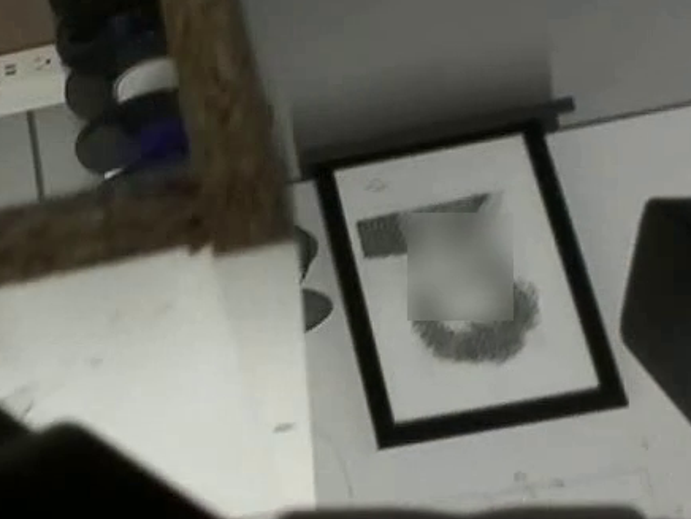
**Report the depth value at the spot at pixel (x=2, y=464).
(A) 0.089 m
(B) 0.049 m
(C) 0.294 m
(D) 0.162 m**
A

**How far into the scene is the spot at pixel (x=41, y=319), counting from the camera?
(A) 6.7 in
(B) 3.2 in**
A

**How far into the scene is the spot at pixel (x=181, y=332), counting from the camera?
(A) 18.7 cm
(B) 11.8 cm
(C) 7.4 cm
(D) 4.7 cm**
A

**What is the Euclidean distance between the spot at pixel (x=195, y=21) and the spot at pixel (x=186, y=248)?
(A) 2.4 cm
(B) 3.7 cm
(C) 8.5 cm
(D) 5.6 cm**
B

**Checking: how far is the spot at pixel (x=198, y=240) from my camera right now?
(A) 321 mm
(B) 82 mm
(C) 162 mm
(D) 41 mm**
C

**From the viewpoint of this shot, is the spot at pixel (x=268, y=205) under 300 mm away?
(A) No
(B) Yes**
B

